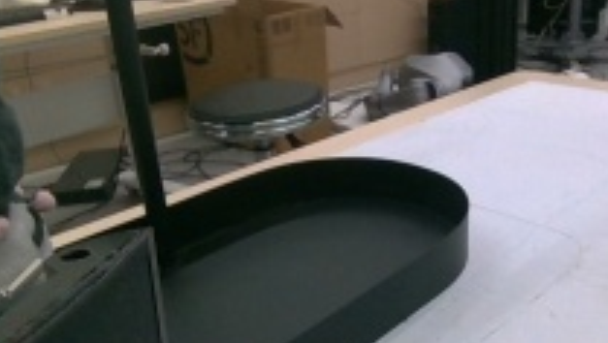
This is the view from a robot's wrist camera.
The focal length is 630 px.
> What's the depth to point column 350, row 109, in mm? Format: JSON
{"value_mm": 2865}
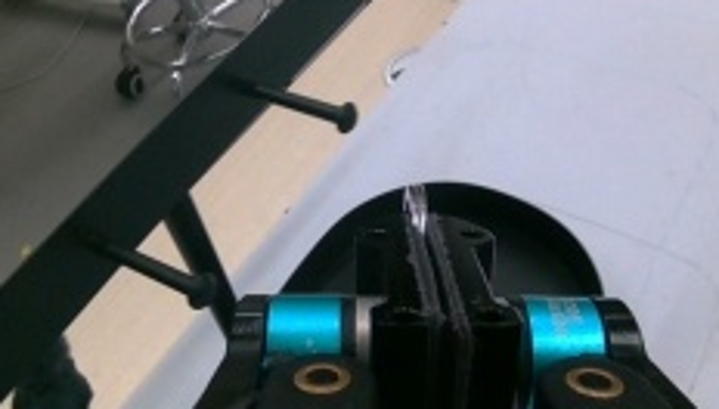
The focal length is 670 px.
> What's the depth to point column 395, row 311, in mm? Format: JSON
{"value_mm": 85}
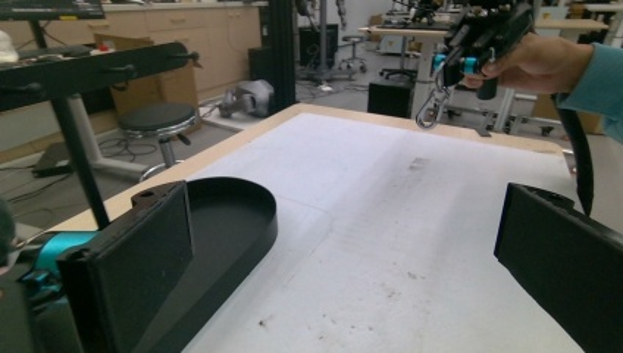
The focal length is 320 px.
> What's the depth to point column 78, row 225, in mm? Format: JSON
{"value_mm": 398}
